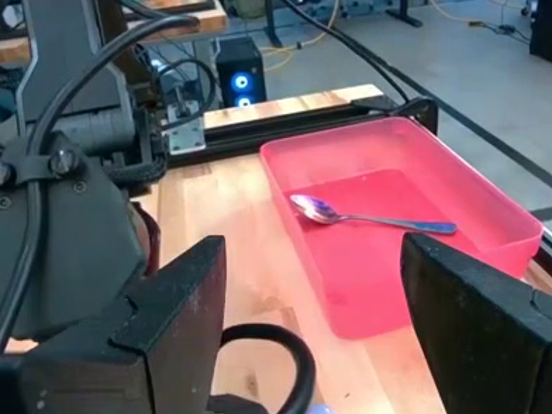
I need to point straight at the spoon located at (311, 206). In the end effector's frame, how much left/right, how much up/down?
Right by 19 mm, then down by 145 mm.
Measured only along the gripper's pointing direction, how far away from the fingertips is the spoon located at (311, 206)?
370 mm.
